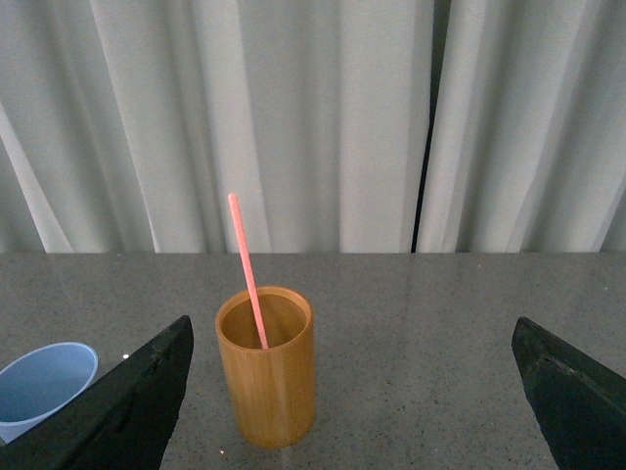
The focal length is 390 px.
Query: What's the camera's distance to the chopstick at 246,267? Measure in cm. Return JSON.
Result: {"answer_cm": 34.0}
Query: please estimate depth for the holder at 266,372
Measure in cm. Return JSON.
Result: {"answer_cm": 29.8}
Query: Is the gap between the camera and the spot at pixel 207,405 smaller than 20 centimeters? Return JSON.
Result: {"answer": false}
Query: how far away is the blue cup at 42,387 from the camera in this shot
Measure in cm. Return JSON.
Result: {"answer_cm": 32.8}
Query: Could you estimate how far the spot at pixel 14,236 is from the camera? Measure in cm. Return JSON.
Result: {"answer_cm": 66.9}
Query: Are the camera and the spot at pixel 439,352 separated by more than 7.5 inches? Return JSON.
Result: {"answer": true}
